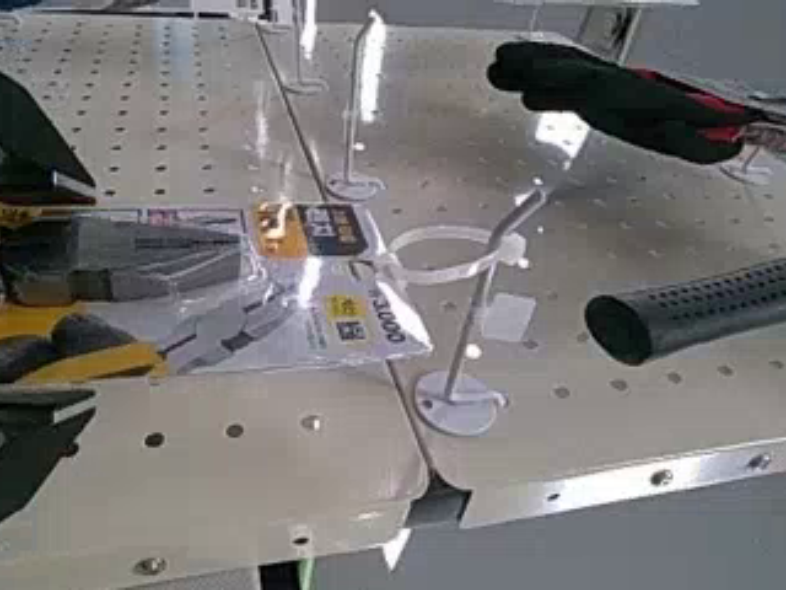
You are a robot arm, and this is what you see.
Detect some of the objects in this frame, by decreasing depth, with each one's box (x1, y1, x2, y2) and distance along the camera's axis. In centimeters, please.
1. black red glove: [486, 42, 761, 165]; 29.9 cm
2. metal pegboard hook: [413, 189, 548, 435]; 21.6 cm

